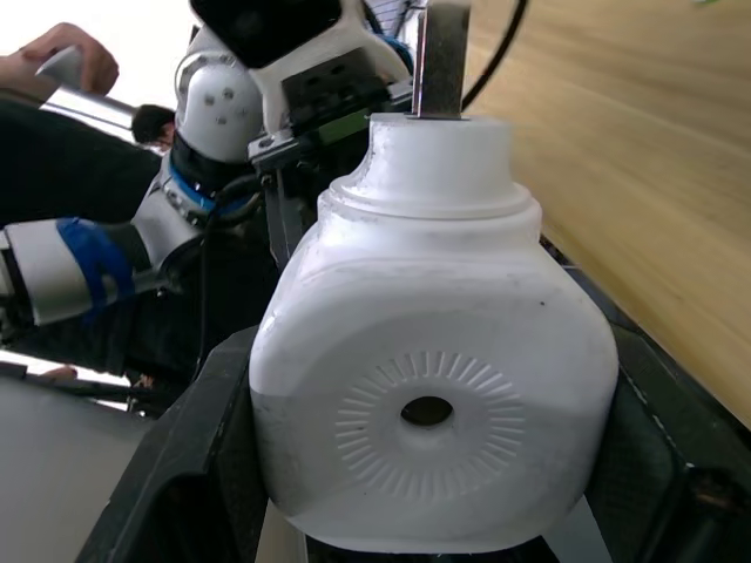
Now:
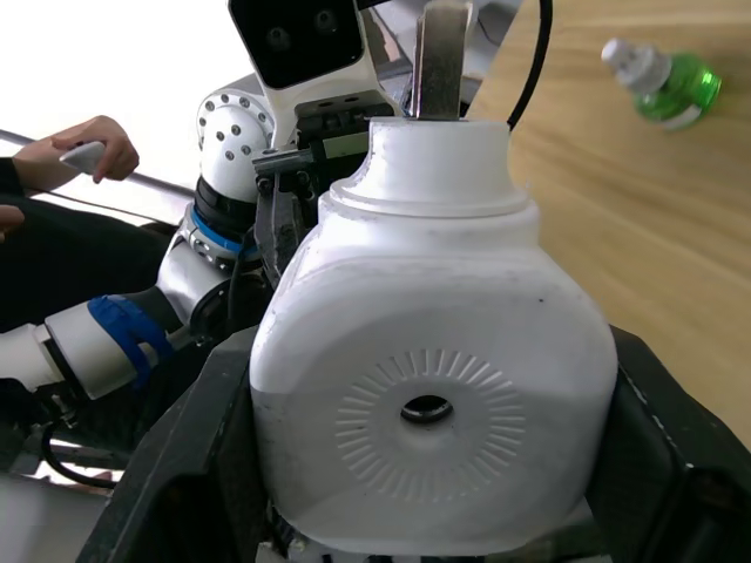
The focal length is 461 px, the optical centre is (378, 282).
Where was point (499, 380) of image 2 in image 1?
moved
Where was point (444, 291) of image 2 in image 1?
moved
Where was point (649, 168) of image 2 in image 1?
[671, 48]
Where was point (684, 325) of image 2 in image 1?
[697, 218]
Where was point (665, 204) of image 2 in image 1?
[687, 86]
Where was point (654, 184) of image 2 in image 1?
[674, 66]
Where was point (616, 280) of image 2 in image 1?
[623, 177]
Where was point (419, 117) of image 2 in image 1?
on the gripper
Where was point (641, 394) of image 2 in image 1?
on the gripper
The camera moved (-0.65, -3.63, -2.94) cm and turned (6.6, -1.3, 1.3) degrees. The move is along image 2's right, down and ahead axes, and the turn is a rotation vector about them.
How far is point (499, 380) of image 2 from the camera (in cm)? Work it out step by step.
Same point in image 1: it moved, so can't triangulate
Estimated depth ≈ 6.7 cm
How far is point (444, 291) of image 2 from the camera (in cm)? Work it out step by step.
Same point in image 1: it moved, so can't triangulate
Estimated depth ≈ 6.2 cm
